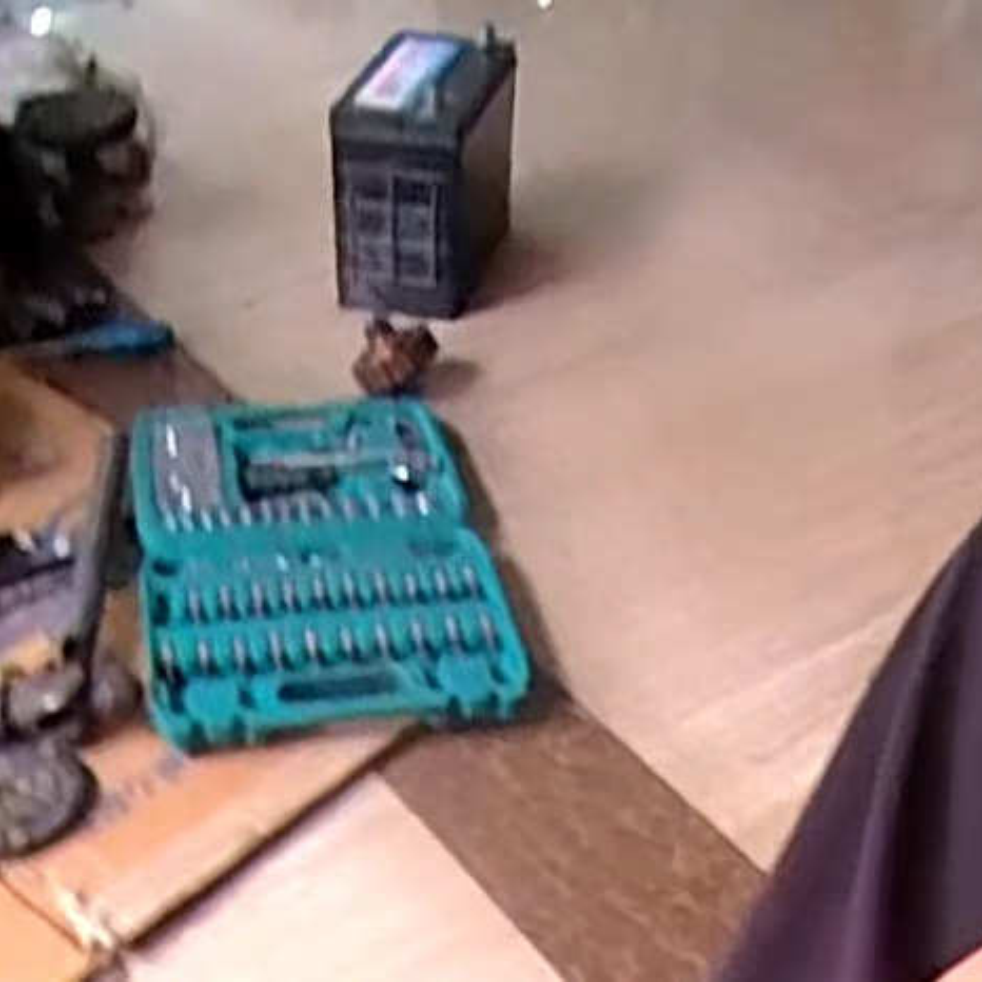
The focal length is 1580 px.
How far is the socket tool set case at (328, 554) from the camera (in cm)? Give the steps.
Edges: (137, 594), (510, 596)
Actual span ≈ 28.1 cm
Span in pixels = √((510 − 137)² + (596 − 594)²) = 373 px
Depth = focal length × actual span / span in pixels = 1580 × 28.1 / 373 = 119.0 cm
